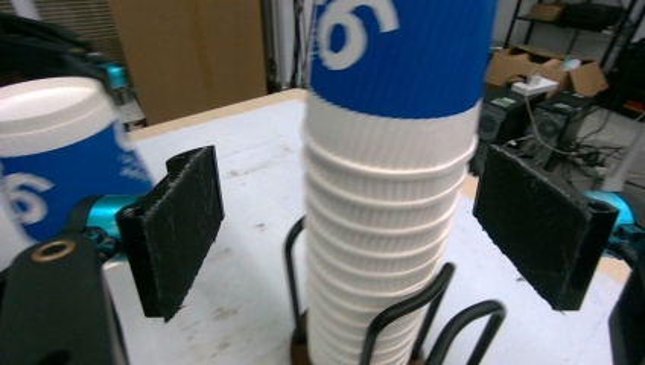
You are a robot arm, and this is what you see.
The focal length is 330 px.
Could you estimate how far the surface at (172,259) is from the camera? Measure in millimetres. 75 millimetres
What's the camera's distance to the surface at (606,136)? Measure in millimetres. 1912 millimetres
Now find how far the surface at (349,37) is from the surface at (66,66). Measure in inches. 7.6 inches
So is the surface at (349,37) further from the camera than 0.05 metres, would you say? yes
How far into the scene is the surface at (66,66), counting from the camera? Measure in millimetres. 203 millimetres
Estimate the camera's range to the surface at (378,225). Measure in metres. 0.138 metres
